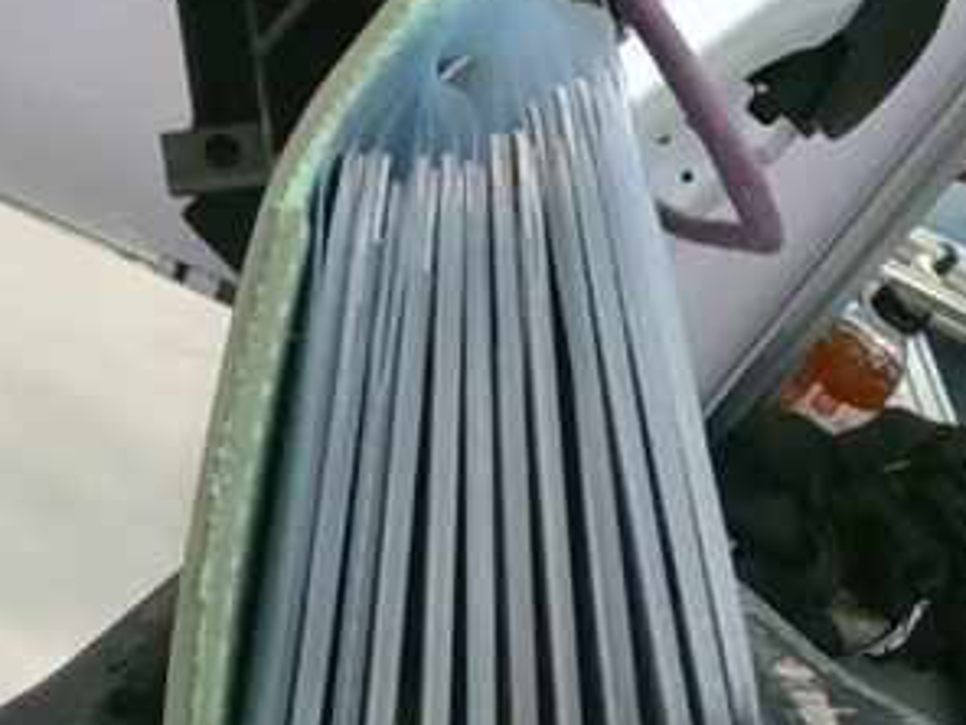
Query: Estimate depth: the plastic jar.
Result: 98.0 centimetres.
